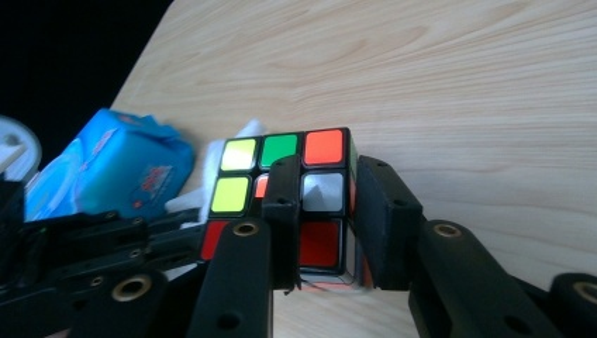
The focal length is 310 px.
distance from the surface at x=594, y=128 to the surface at x=490, y=242?
A. 2.3 in
B. 0.3 in
C. 0.6 in
D. 1.2 in
Answer: A.
In three-dimensional space, how far apart are the surface at x=485, y=217 and the surface at x=189, y=157?
A. 9.0 in
B. 5.4 in
Answer: A.
Figure out the depth difference between the surface at x=383, y=19 and the closer surface at x=490, y=242
A. 1.7 in
B. 0.8 in
C. 3.7 in
Answer: C.
What's the additional depth of the surface at x=24, y=248 compared with the surface at x=594, y=128?
A. 5.9 in
B. 2.0 in
C. 3.5 in
Answer: B.
Which lies at the greater depth: the surface at x=485, y=217 or the surface at x=189, y=157?
A. the surface at x=189, y=157
B. the surface at x=485, y=217
Answer: A.
Where along the depth axis is the surface at x=245, y=120, counting from the camera?
A. 10.3 in
B. 6.7 in
Answer: A.
How far apart are the surface at x=245, y=120 and the surface at x=383, y=19 in real space, point to point?
A. 3.2 in
B. 2.0 in
C. 5.2 in
Answer: C.
